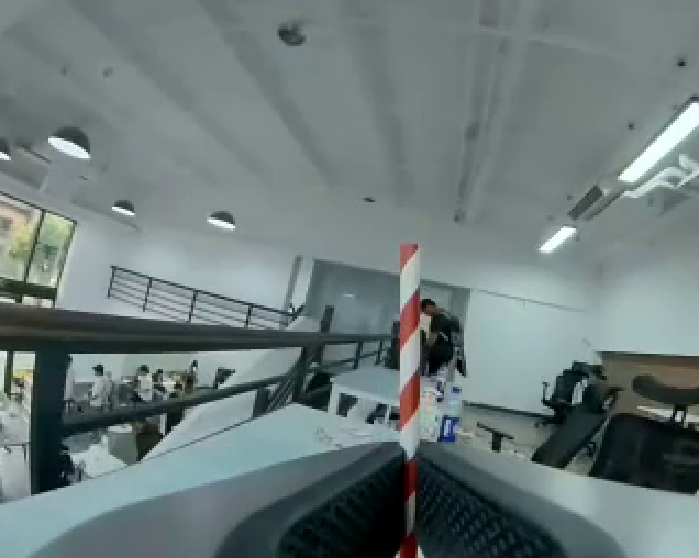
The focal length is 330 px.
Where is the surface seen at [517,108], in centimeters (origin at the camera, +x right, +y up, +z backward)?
(171.7, 182.9, -298.2)

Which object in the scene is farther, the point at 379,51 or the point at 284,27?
the point at 379,51

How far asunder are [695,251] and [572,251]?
240.5 centimetres

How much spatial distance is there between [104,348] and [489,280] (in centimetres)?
581.7

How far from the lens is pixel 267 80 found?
375.7 centimetres

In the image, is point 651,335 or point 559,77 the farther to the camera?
point 651,335

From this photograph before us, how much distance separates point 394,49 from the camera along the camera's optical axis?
284.2cm

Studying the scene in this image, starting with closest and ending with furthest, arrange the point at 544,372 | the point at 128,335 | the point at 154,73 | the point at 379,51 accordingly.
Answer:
the point at 128,335, the point at 379,51, the point at 154,73, the point at 544,372

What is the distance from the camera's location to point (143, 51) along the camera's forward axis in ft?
11.213

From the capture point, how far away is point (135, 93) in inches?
166.70

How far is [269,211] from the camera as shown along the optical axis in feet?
21.658

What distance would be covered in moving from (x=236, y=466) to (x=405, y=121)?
4.066 metres

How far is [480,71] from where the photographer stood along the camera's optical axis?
2716mm

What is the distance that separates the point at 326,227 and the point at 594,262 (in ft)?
17.072

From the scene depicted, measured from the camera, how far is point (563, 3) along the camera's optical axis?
5.620 ft

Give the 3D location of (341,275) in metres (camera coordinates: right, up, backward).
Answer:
(-0.151, 0.064, -6.359)

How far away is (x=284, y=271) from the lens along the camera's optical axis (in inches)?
252.55

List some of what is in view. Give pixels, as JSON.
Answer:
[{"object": "striped straw", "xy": [412, 429]}]
